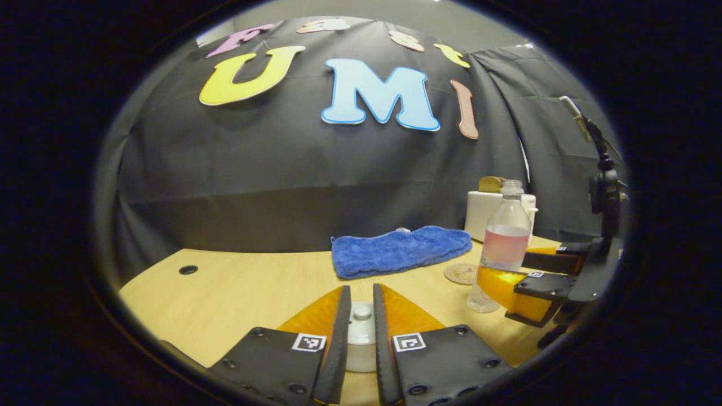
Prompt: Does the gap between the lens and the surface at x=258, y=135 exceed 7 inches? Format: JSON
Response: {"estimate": true}

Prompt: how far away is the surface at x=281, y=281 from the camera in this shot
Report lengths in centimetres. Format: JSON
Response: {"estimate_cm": 30.0}

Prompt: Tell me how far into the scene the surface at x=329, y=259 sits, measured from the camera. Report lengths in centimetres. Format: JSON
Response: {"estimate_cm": 42.8}

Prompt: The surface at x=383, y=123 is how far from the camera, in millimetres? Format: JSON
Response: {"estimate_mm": 475}

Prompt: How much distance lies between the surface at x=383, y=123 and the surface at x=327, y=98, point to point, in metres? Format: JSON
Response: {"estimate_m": 0.186}

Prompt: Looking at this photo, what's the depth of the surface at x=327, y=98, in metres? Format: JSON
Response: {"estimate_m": 0.420}

